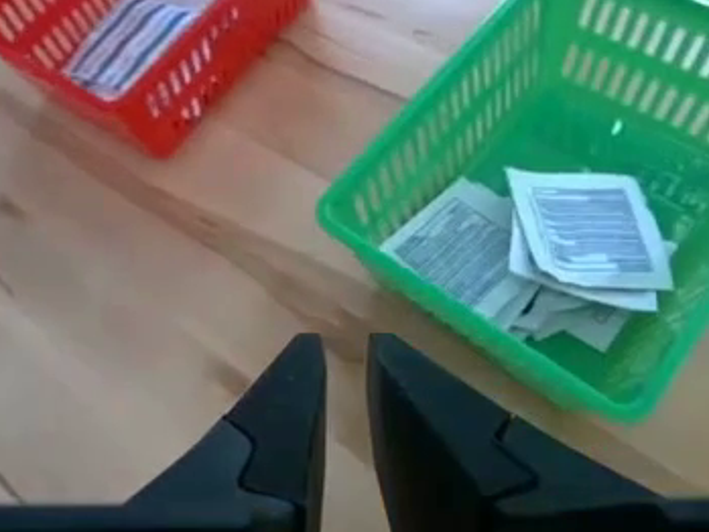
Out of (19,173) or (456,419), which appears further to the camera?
(19,173)

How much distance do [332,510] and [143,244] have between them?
0.136 metres

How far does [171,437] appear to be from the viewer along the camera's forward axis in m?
0.241

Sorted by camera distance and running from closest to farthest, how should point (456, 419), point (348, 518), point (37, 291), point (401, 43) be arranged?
1. point (456, 419)
2. point (348, 518)
3. point (37, 291)
4. point (401, 43)

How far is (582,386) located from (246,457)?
0.447 ft

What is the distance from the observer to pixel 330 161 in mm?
293

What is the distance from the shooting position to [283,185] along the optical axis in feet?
0.948

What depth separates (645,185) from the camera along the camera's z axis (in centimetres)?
27.3

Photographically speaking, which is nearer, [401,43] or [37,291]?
[37,291]

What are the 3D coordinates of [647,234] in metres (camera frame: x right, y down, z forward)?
(0.101, -0.011, 0.240)

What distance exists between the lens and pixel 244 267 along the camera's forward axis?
0.892ft

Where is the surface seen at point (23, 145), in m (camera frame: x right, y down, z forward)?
(-0.164, -0.060, 0.313)

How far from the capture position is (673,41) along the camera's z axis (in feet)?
0.838

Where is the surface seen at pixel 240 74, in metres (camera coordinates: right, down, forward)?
(-0.055, -0.093, 0.316)

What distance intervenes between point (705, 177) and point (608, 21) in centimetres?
7.2

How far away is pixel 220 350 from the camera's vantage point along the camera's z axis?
0.255 m

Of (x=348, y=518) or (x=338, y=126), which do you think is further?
(x=338, y=126)

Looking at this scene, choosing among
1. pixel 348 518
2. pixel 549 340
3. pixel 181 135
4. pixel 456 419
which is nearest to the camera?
pixel 456 419

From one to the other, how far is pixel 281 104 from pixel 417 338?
13.2 cm

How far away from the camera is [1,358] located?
261mm

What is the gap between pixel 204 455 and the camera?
0.218ft

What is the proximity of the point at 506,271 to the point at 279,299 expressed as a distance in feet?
0.287

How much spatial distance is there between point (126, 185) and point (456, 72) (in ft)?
0.508
